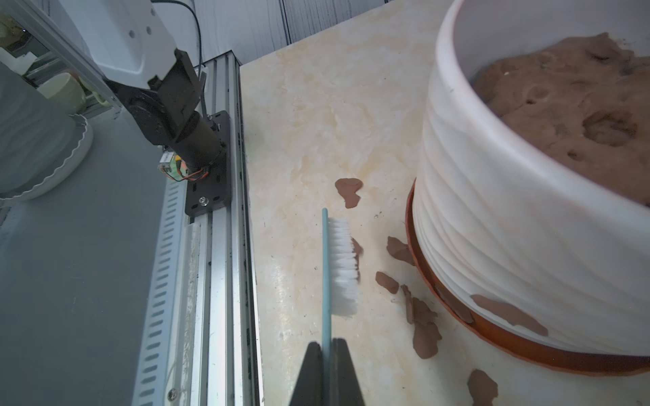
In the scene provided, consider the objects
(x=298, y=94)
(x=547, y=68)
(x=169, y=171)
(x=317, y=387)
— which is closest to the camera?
(x=317, y=387)

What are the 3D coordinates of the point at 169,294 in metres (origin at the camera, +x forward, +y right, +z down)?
(0.287, -0.192, 0.097)

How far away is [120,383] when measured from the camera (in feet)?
0.824

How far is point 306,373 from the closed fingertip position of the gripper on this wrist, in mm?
23

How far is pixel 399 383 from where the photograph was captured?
19.3 cm

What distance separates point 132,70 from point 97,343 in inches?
11.87

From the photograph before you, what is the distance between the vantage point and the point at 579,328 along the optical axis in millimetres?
107

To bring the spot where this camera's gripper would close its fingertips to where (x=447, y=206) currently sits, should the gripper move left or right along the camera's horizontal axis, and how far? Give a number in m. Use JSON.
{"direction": "right", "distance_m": 0.065}

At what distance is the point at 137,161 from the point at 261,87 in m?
0.270

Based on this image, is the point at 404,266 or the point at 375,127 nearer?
the point at 404,266

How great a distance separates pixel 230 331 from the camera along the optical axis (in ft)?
0.821

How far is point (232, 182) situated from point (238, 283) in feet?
0.481

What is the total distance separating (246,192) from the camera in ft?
1.105

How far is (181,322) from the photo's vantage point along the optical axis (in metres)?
0.266

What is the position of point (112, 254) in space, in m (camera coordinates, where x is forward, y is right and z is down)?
(0.340, -0.313, 0.060)

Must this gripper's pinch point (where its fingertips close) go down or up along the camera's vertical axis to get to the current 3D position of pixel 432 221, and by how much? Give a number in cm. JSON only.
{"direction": "up", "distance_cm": 4.4}

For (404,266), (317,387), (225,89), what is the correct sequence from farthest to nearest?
(225,89), (404,266), (317,387)

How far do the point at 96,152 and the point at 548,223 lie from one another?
69.3 centimetres

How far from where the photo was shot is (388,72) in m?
0.370

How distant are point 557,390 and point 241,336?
0.889 feet

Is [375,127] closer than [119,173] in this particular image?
Yes

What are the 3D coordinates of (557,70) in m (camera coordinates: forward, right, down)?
(0.149, 0.154, -0.086)

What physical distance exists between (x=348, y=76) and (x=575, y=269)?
1.299 feet

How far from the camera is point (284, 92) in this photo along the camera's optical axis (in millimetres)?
421

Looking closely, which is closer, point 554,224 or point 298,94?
point 554,224

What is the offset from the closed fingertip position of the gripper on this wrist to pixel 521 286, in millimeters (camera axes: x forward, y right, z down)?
(12, 93, -18)

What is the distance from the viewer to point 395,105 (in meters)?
0.334
